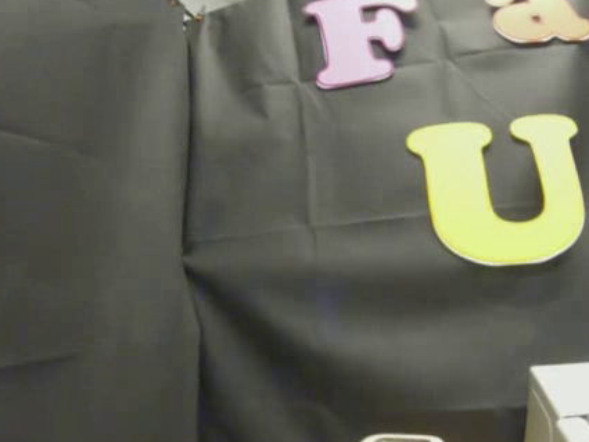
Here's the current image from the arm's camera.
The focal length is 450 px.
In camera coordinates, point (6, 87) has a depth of 64.5 centimeters.
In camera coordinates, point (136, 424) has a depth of 68.4 centimeters.
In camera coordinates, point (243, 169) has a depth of 99.0 centimeters.
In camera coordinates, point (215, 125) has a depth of 107.0 centimeters.
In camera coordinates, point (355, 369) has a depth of 77.5 centimeters.
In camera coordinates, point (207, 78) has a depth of 115.7 centimeters.
